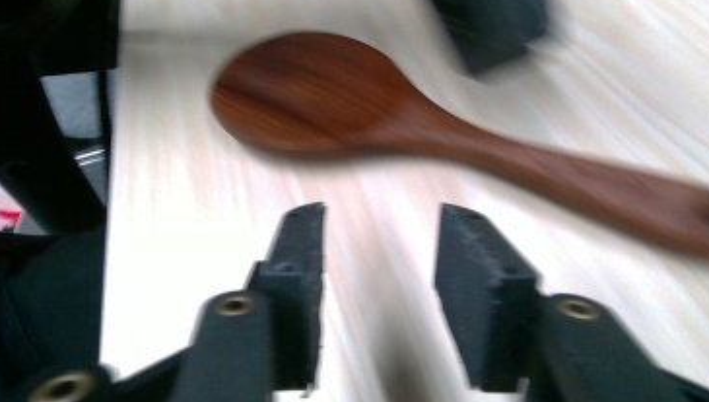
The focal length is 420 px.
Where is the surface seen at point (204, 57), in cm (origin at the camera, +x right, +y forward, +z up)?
(-8.1, 22.7, 7.8)

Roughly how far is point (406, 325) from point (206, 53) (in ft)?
0.595

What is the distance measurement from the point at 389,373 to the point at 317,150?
0.087 metres

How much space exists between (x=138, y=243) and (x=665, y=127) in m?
0.210

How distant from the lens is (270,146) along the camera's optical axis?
0.170m

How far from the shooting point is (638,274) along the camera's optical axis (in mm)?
135

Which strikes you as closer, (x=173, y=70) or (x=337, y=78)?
(x=337, y=78)

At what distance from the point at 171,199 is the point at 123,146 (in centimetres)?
4.7

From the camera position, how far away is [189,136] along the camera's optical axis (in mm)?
194

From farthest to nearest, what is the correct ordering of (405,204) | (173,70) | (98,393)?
1. (173,70)
2. (405,204)
3. (98,393)

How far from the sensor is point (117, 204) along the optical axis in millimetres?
177

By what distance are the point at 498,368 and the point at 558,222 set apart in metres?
0.090

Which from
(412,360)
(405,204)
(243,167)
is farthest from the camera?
(243,167)

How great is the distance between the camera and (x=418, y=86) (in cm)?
19.3

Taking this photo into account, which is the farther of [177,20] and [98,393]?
[177,20]

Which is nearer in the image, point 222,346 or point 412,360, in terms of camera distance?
point 222,346

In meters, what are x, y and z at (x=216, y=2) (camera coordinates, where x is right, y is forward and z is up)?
(-0.085, 0.256, 0.122)

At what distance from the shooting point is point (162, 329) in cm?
14.3

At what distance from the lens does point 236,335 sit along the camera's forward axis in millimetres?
63

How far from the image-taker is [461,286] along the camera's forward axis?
8.4cm

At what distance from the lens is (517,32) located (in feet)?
0.428

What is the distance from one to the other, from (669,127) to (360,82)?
0.396 feet

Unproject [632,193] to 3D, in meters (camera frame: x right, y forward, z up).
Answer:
(0.090, 0.140, 0.003)
